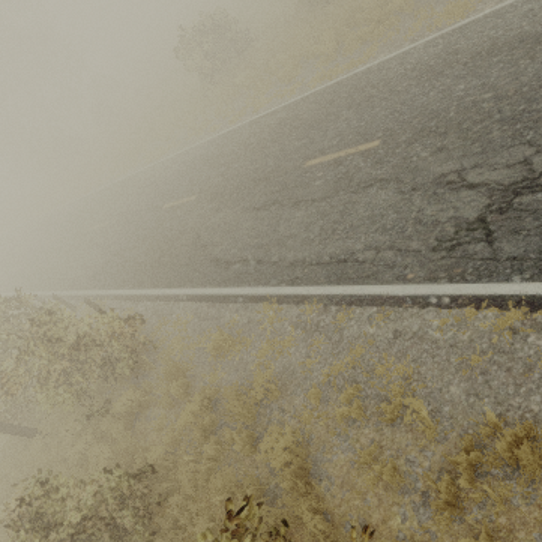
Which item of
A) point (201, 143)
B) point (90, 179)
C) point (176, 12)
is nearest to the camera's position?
point (201, 143)

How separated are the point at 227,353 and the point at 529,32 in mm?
8435

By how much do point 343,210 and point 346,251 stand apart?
114cm

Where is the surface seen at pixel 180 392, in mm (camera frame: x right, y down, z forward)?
(-1872, 2519, 9845)

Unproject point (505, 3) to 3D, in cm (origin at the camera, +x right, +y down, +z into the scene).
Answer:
(497, -568, 1044)

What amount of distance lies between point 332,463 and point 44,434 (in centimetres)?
937

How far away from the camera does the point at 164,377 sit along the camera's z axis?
36.2 ft

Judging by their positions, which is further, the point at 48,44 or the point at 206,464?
the point at 48,44

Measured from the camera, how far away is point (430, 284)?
7.25 meters

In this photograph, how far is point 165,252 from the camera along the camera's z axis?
14.9 m

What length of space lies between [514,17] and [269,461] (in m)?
9.71

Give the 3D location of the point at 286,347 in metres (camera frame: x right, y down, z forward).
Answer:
(0.27, 1.42, 8.83)

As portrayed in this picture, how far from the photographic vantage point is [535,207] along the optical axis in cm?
672

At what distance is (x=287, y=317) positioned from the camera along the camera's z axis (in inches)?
367

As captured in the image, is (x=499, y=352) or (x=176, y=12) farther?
(x=176, y=12)

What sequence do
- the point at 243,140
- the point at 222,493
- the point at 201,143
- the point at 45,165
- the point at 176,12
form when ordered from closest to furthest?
the point at 222,493, the point at 243,140, the point at 201,143, the point at 45,165, the point at 176,12

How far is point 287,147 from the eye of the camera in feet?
43.7

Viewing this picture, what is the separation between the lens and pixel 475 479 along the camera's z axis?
537 centimetres

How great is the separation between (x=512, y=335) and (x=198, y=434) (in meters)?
5.46

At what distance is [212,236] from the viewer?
1328 cm

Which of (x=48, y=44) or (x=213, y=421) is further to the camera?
(x=48, y=44)

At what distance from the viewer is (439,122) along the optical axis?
9284 mm

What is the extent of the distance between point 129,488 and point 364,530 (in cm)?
486
